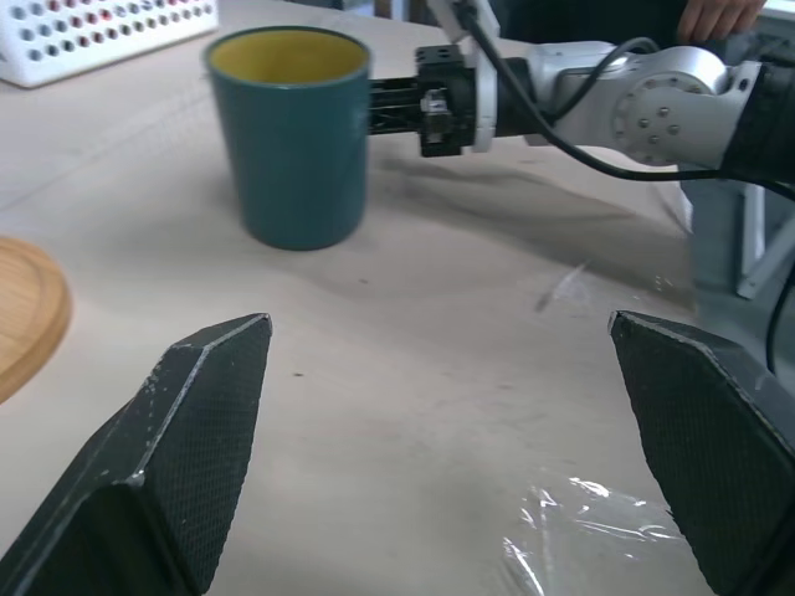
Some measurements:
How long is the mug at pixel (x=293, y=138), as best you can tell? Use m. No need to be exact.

Approximately 0.12 meters

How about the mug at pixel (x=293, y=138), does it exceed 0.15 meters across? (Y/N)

N

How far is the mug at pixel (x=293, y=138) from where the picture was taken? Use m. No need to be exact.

Approximately 0.23 meters

